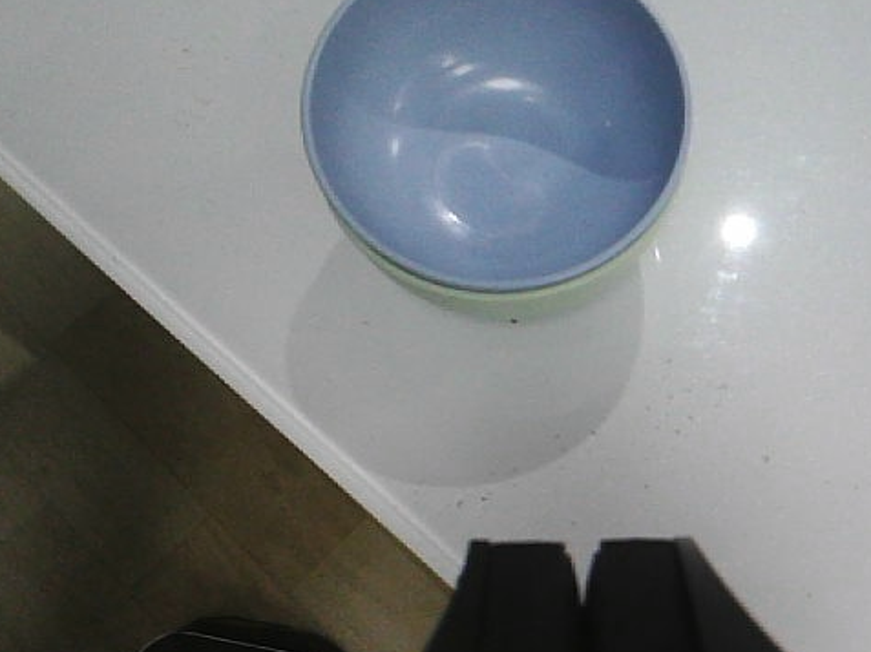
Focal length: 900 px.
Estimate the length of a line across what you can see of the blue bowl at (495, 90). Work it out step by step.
Physical size ≈ 13.4 cm
Edges: (304, 120), (685, 120)
Size in the image = 685 - 304 = 381 px
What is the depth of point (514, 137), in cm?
37.6
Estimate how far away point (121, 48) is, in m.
0.417
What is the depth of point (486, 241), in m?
0.363
